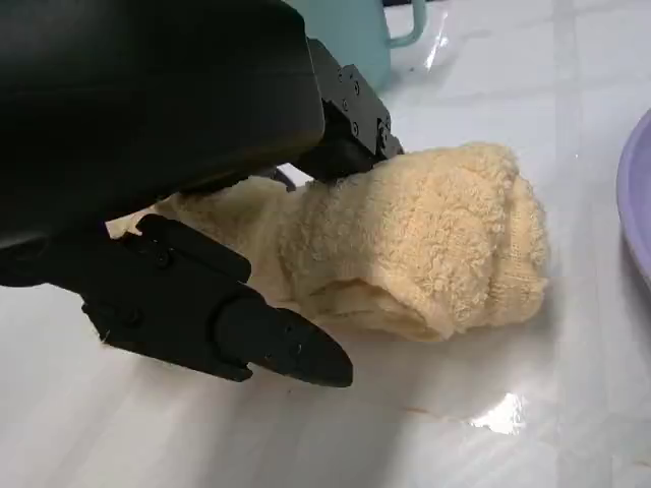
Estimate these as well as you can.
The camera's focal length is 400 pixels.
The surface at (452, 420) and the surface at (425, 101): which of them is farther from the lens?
surface at (425, 101)
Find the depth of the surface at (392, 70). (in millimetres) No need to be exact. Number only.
301
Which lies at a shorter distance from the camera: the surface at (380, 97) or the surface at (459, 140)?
surface at (459, 140)
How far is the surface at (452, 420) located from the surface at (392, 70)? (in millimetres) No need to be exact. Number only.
258
